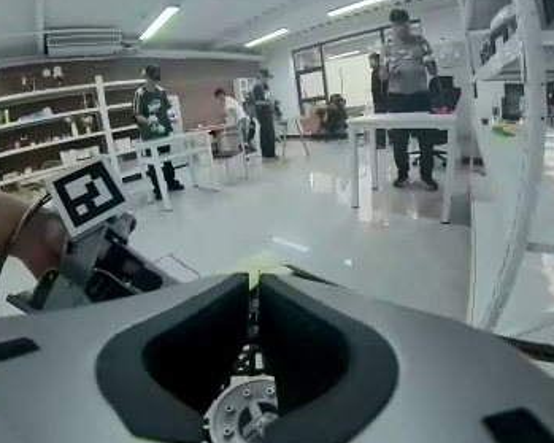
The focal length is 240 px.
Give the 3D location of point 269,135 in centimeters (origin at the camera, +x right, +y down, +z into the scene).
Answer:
(-12.6, -145.8, 389.8)

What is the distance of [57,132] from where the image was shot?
9.508 feet

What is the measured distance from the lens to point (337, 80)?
4220 millimetres

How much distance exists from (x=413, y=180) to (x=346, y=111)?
106.02 inches

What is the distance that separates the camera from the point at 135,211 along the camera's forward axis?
8.643 ft

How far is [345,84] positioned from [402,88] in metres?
2.820

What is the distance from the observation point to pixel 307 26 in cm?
369.2

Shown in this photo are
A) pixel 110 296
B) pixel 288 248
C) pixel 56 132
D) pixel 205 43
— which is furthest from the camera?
pixel 205 43

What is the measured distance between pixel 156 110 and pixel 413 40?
2.874m

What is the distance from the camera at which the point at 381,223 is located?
1.817m

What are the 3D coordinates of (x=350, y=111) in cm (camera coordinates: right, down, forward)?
(153.0, -215.4, 440.9)

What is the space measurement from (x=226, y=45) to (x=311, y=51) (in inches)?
74.89

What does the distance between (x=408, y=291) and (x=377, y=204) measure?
107.6 cm

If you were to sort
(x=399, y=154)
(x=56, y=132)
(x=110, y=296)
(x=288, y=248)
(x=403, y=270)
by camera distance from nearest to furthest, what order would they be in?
(x=110, y=296) → (x=403, y=270) → (x=288, y=248) → (x=399, y=154) → (x=56, y=132)

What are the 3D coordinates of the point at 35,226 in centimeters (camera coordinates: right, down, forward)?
(-23.9, 2.1, 17.7)

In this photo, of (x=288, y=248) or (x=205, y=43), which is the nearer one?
(x=288, y=248)

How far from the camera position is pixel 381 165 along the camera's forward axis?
2.942 meters

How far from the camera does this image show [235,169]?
150.44 inches

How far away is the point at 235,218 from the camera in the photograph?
2.251 metres

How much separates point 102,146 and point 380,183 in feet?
14.565

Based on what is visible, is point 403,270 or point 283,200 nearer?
point 403,270

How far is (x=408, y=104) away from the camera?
1928 millimetres
